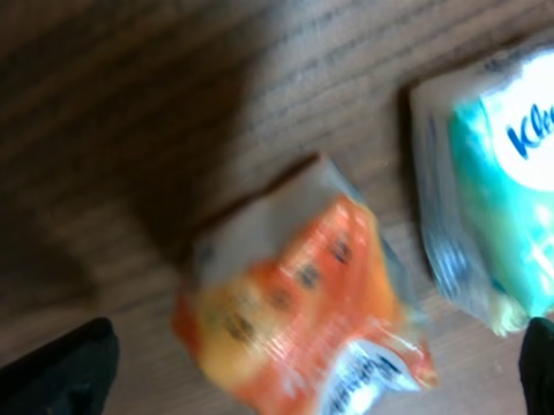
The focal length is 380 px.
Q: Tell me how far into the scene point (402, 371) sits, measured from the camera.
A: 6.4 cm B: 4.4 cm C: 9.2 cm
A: C: 9.2 cm
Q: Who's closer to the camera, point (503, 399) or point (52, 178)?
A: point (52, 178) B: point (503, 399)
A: A: point (52, 178)
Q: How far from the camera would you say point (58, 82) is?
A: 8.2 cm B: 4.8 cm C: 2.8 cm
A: A: 8.2 cm
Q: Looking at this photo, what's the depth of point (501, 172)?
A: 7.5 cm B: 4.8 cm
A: A: 7.5 cm
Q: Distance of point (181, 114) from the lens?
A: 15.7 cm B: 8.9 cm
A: B: 8.9 cm
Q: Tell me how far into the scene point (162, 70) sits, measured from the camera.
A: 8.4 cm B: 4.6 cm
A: A: 8.4 cm
